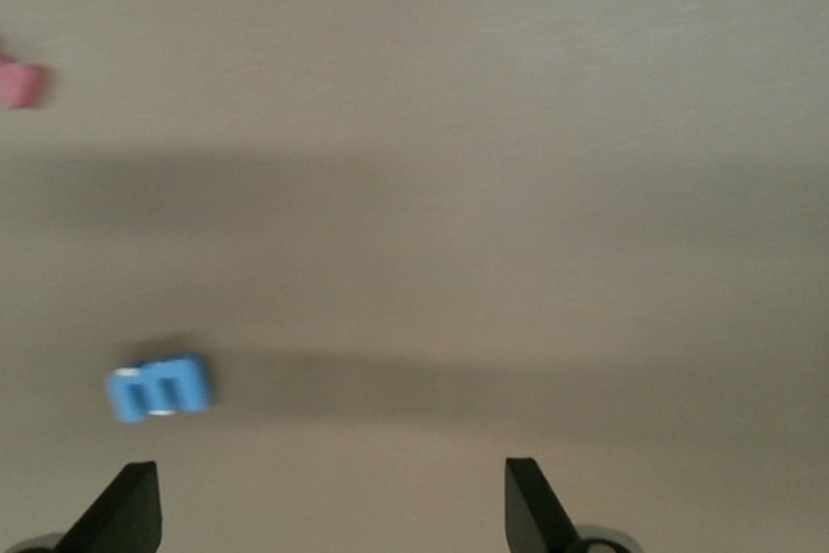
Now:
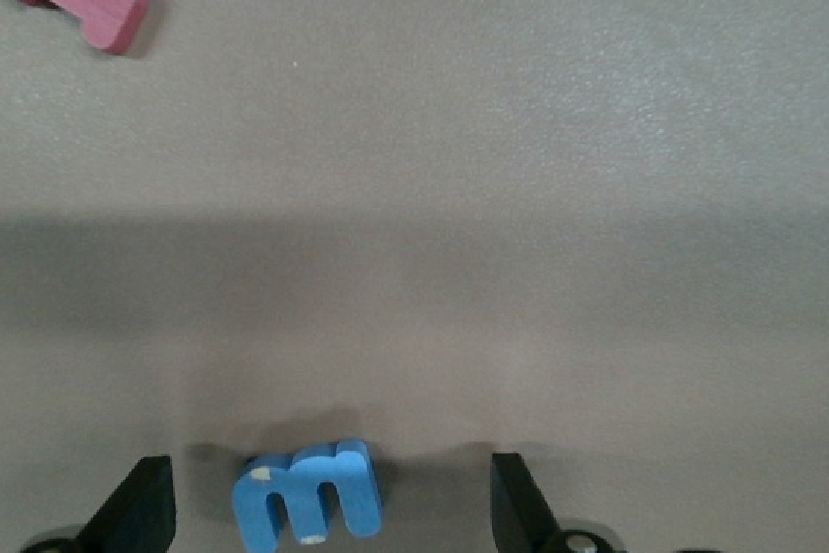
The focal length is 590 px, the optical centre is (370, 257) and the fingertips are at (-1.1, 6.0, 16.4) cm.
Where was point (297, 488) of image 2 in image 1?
[149, 381]
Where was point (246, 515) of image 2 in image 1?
[115, 397]
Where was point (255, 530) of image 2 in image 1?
[122, 406]
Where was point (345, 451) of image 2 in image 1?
[182, 359]
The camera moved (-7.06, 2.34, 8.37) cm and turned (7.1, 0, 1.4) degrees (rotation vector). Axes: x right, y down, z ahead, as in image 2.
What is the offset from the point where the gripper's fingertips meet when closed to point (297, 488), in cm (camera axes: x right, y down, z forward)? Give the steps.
Same point in image 1: (149, 381)
Lens distortion: small
Without the rotation = (149, 381) rotated by (-7.1, 0, -1.4) degrees = (145, 465)
Parallax in x = 145 - 297 = -152 px
Pixels from centre = 145 - 370 = -225 px
Depth = (focal length * move right - pixels from centre * move ahead) / parallax = (590 * (-7.06) - (-225) * 8.37) / (-152) = (-4165.4 - (-1883.25)) / (-152) = -2282.15 / (-152) = 15.0 cm
Right of the camera = (x - centre x) * depth / focal length = (297 - 370) * 15.0 / 590 = -1.9 cm
Down from the camera = (y - centre y) * depth / focal length = (488 - 257) * 15.0 / 590 = 5.9 cm
From the fingertips = (right, down, depth) - fingertips = (-1.9, 5.9, 15.0) - (-1.1, 6.0, 16.4) = (-0.8, -0.1, -1.4) cm
Between the fingers? yes
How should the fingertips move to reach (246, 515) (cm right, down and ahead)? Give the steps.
Same point in image 1: (115, 397)
Lens distortion: small
Without the rotation = (115, 397) rotated by (-7.1, 0, -1.4) degrees = (110, 484)
Parallax in x = 110 - 246 = -136 px
Pixels from centre = 110 - 370 = -260 px
Depth = (focal length * move right - pixels from centre * move ahead) / parallax = (590 * (-7.06) - (-260) * 8.37) / (-136) = (-4165.4 - (-2176.2)) / (-136) = -1989.2 / (-136) = 14.6 cm
Right of the camera = (x - centre x) * depth / focal length = (246 - 370) * 14.6 / 590 = -3.1 cm
Down from the camera = (y - centre y) * depth / focal length = (515 - 257) * 14.6 / 590 = 6.4 cm
From the fingertips = (right, down, depth) - fingertips = (-3.1, 6.4, 14.6) - (-1.1, 6.0, 16.4) = (-2.0, 0.4, -1.8) cm
Between the fingers? maybe
